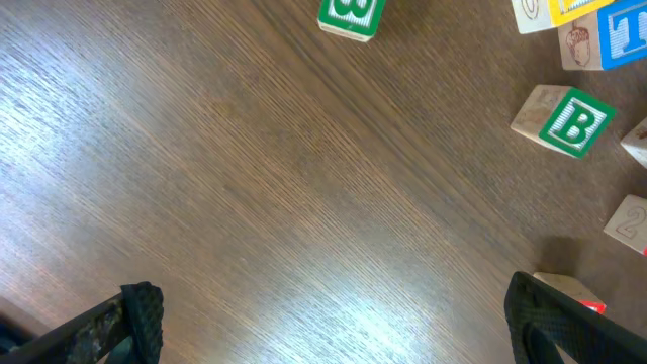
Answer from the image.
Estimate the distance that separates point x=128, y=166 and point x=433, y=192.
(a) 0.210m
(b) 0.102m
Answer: (a)
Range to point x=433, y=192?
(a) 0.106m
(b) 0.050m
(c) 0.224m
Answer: (c)
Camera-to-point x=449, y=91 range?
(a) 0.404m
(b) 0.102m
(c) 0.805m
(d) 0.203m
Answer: (d)
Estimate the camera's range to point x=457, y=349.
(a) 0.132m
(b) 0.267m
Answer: (b)
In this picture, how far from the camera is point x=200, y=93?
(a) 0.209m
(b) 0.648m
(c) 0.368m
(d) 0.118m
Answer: (a)
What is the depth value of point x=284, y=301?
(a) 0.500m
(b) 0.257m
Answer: (b)
